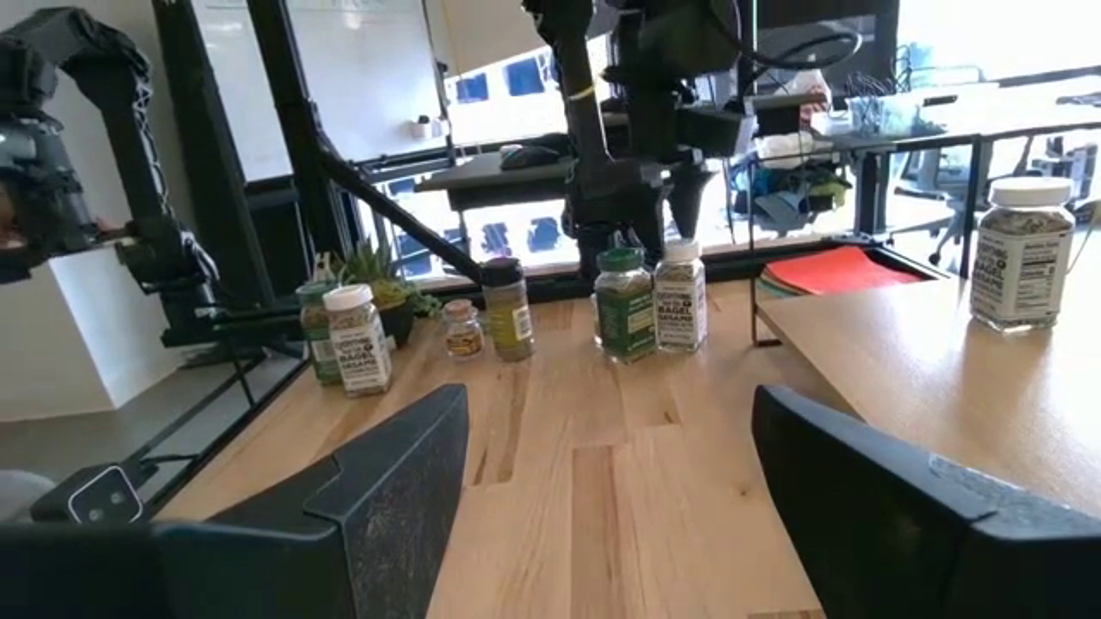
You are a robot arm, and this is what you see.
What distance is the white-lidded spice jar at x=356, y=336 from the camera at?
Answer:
Somewhere near 54.9 cm.
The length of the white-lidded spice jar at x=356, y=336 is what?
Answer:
Around 11.0 cm, longest side.
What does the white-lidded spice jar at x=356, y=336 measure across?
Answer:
I'd say 4.9 cm.
